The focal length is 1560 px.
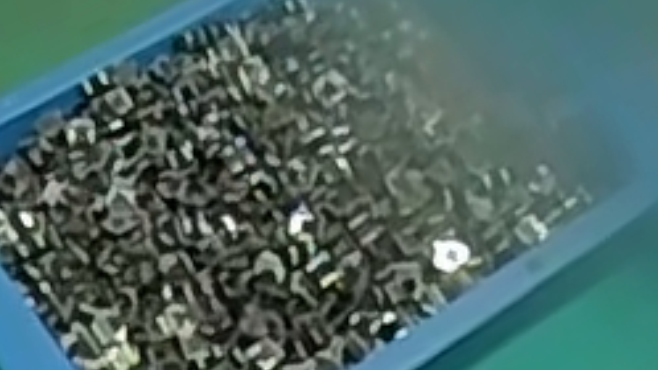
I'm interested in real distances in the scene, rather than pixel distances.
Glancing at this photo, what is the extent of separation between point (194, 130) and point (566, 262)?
90 mm

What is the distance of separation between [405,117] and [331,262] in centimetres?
4.3

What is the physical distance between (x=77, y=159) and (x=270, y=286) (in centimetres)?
6.0

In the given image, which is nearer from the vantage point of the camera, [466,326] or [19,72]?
[466,326]

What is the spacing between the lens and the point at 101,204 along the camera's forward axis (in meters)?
0.356

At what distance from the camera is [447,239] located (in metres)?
0.351

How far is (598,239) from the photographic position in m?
0.350

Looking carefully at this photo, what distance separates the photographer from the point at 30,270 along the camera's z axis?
34.8 centimetres

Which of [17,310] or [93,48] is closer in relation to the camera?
[17,310]

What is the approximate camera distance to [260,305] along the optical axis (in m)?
0.338

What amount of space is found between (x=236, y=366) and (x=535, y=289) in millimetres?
68

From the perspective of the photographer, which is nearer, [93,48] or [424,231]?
[424,231]

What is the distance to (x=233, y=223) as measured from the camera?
1.141ft

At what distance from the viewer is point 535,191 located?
36.5 cm

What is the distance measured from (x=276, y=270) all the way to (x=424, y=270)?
3.3cm

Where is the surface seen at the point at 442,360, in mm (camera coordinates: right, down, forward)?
(24, 38, 338)

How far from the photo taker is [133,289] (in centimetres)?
34.3

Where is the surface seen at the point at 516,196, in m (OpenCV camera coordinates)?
(0.043, 0.003, 0.362)

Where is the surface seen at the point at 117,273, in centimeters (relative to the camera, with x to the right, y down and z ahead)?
(-4.7, 2.0, 34.5)

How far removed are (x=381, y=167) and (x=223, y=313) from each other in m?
0.051

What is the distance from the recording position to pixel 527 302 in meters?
0.345
